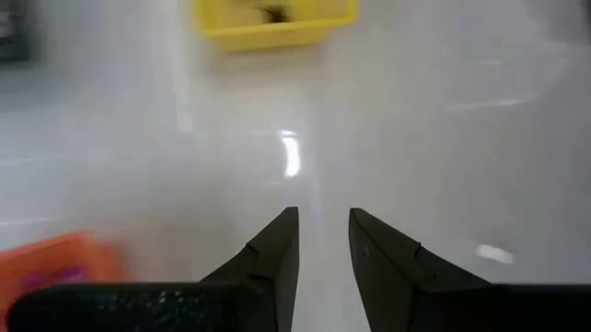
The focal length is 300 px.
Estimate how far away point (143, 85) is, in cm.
23.3
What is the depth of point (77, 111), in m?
0.223
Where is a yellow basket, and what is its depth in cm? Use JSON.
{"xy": [233, 19], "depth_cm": 24.5}
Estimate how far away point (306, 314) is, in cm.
24.7
